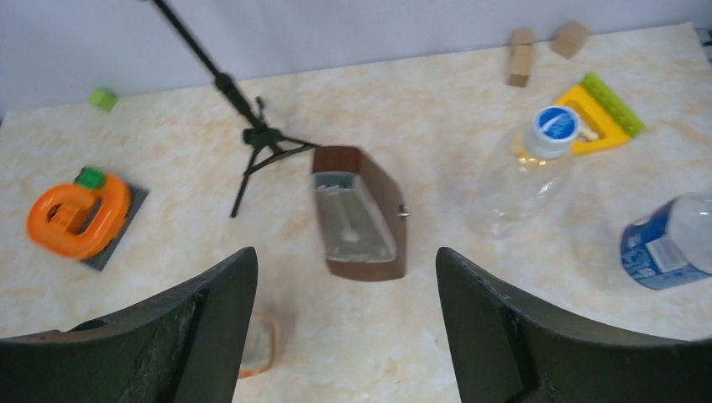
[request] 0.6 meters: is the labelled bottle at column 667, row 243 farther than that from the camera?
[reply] No
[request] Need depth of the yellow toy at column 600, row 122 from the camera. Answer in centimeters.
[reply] I'd say 44.4 centimeters.
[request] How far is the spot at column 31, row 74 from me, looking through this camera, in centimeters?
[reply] About 57.1 centimeters from the camera.
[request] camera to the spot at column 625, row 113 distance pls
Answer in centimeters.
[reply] It's roughly 42.5 centimeters from the lens.
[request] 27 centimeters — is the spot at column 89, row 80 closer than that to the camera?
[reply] No
